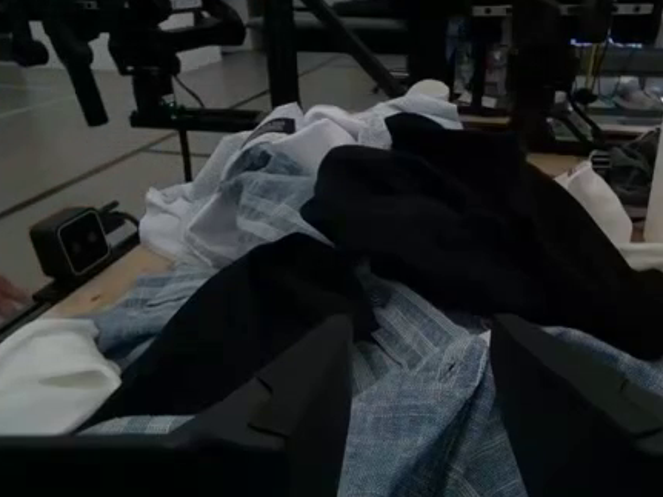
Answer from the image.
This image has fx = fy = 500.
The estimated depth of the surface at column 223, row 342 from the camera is 212 mm.
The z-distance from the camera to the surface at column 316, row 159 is 350 mm.
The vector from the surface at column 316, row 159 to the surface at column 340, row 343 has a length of 273 mm.
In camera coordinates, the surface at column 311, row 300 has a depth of 220 mm.
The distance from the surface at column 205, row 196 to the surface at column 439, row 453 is 308 mm.
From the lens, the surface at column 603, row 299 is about 241 mm away.
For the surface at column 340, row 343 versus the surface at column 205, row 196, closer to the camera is the surface at column 340, row 343.
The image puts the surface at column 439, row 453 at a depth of 153 mm.
